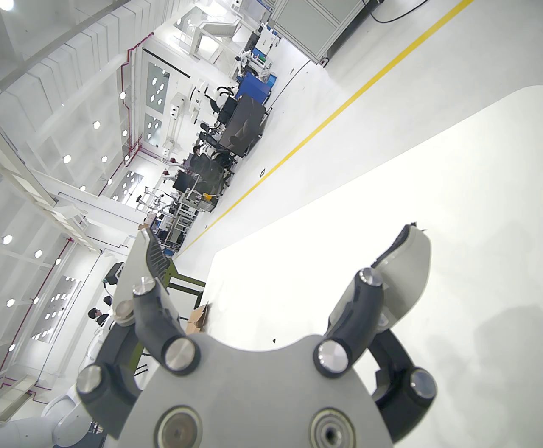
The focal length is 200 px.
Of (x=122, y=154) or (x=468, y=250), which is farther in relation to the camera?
(x=122, y=154)

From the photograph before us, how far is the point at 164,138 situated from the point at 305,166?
601.1 cm

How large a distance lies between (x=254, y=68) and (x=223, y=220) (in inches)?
136.45

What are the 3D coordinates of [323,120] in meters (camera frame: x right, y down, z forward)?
(0.587, -0.963, 2.042)

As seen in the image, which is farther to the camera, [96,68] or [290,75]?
[96,68]

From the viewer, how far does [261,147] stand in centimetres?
348.4

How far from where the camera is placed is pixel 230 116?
321.4 cm

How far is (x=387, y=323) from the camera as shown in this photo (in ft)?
0.230

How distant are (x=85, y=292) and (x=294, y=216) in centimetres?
750.5

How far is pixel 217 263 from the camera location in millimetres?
905

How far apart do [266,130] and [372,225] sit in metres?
3.660

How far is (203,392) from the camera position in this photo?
0.047 meters

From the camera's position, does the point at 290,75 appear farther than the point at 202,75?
No

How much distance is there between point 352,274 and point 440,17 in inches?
75.68

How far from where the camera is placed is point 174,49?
559.6 centimetres

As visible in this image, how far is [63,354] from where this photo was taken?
4.615m

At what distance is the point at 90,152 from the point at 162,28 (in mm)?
4233

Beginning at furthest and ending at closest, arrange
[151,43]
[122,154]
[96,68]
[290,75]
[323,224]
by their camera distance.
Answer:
[122,154] → [151,43] → [96,68] → [290,75] → [323,224]

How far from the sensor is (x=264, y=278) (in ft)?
1.655

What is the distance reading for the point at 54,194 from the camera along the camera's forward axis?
4.549 metres

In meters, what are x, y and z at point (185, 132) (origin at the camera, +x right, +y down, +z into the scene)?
(-2.391, -2.441, 5.957)

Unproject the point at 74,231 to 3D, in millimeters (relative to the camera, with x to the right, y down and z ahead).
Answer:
(-5294, 472, 5303)

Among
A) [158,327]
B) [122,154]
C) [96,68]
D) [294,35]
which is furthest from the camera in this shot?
[122,154]
